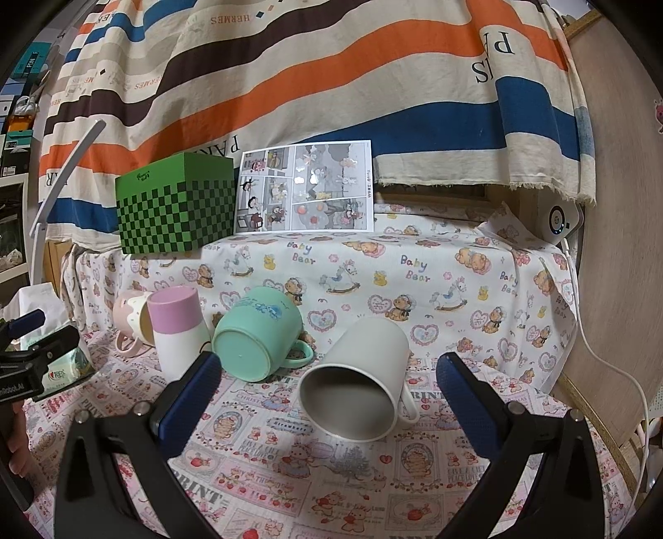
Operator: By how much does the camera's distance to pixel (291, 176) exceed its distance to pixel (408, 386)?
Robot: 5.0 inches.
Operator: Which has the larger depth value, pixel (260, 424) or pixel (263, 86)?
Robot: Pixel (263, 86).
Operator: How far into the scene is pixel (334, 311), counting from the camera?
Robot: 12.4 inches.
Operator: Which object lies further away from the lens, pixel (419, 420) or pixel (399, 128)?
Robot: Pixel (399, 128).
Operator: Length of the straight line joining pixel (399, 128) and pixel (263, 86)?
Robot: 10.0 inches.
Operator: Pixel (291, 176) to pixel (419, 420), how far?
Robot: 15.1 inches.
